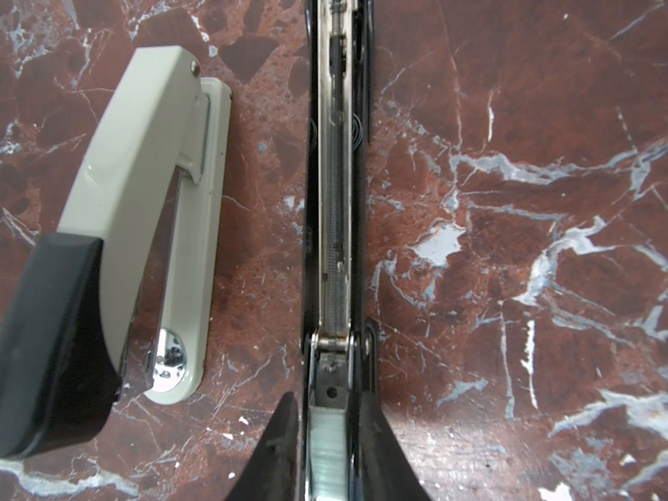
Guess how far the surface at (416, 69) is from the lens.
It's about 0.128 m away.
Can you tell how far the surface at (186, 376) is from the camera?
The camera is 0.135 m from the surface at (186, 376).
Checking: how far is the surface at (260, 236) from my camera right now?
Maybe 0.139 m.
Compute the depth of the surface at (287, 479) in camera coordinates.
I'd say 0.071 m.
